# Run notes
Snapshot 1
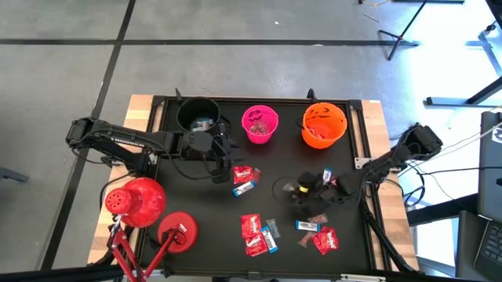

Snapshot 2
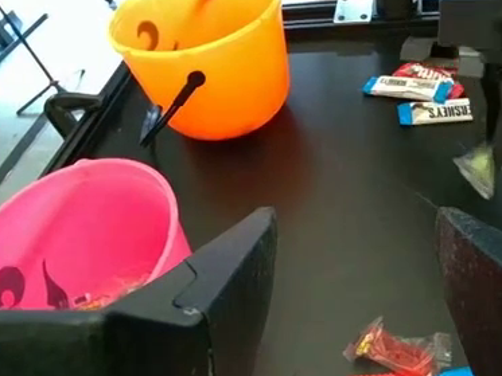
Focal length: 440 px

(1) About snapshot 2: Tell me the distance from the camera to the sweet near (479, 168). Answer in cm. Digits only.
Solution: 34.6
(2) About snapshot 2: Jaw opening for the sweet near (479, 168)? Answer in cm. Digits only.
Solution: 2.5
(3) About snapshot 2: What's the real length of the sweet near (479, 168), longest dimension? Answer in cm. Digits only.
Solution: 3.9
